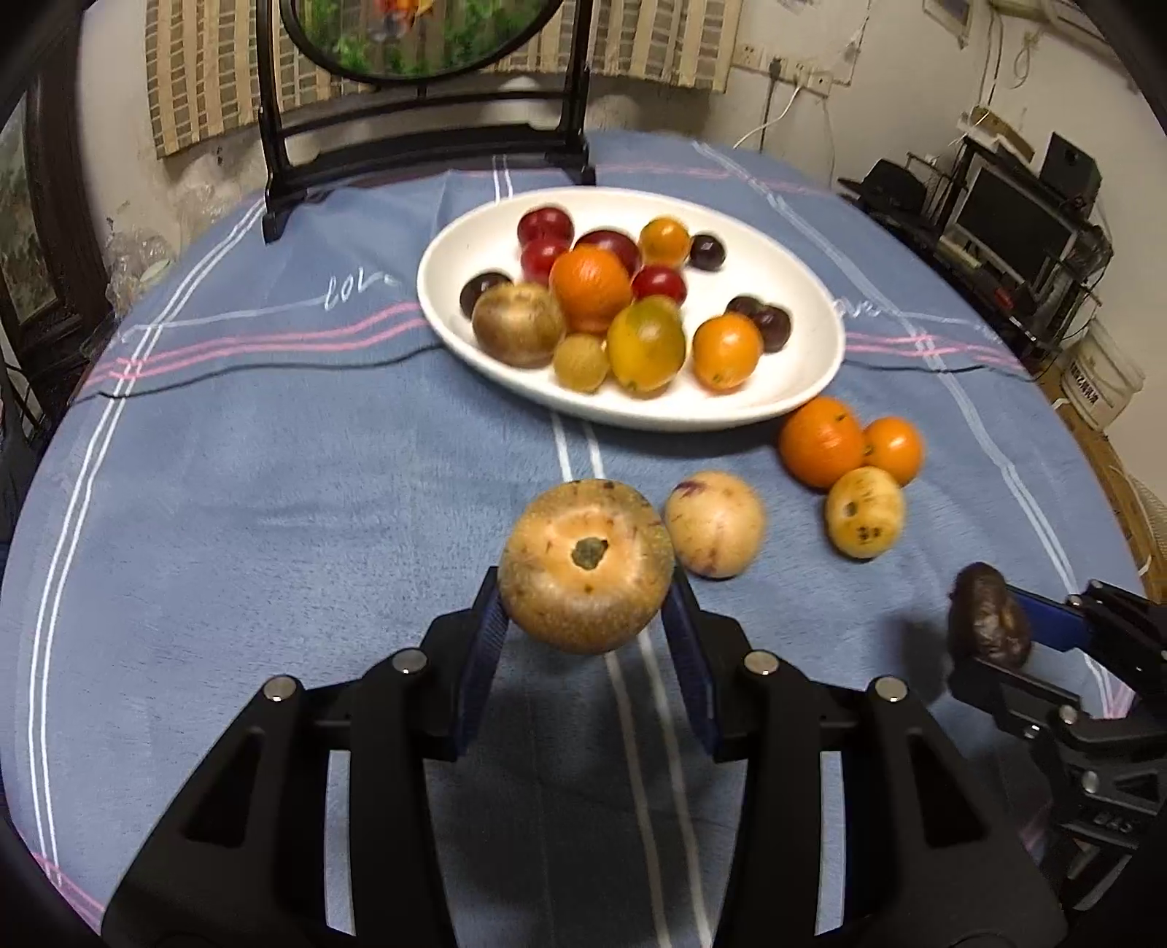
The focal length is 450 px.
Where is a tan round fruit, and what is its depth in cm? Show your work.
Position in the image: (585, 567)
Endpoints: (553, 645), (622, 483)
Size in pixels = sqrt((622 - 553)**2 + (645 - 483)**2) = 176 px
True size ~ 4.4 cm
Depth = focal length * true size / size in pixels = 450 * 4.4 / 176 = 11.3 cm
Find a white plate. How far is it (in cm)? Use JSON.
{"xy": [480, 241], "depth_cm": 27.1}
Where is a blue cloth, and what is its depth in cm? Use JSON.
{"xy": [216, 534], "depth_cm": 14.8}
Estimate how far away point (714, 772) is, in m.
0.12
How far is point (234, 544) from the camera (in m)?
0.15
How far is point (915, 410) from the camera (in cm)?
23.7
